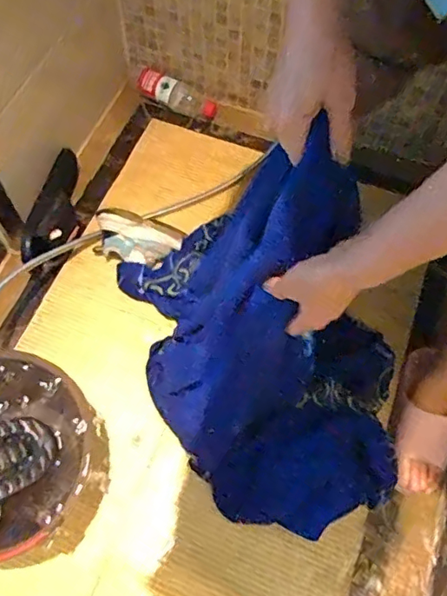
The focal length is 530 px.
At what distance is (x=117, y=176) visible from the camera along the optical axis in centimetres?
112.4

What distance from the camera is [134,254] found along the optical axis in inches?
38.89

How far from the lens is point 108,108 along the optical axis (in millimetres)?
1186

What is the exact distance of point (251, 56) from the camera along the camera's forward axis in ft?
3.581

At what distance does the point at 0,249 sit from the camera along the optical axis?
1001 millimetres

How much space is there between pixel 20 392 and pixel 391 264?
1.757 ft

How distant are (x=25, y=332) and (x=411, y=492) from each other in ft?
2.312

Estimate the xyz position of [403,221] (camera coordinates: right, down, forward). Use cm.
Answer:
(14.3, -6.1, 42.9)

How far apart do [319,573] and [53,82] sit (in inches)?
37.64

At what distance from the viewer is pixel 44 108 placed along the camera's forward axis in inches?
39.11

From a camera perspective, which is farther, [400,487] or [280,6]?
[280,6]

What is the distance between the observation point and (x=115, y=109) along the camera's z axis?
119.7 centimetres

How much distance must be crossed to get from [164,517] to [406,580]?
37.3 centimetres

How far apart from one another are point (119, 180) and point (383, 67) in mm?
743

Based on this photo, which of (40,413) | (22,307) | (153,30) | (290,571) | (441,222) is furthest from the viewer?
(153,30)

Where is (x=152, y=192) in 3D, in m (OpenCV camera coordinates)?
(-0.147, -0.218, 1.085)

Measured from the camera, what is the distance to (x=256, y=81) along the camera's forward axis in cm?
114.1

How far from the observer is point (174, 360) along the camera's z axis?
2.791 feet

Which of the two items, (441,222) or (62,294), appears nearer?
(441,222)

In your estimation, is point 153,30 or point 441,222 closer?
point 441,222

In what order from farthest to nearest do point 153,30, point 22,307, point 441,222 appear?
point 153,30
point 22,307
point 441,222

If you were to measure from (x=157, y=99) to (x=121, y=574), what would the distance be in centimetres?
94.7

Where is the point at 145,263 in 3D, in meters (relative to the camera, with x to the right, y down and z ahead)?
(-0.150, -0.066, 1.006)
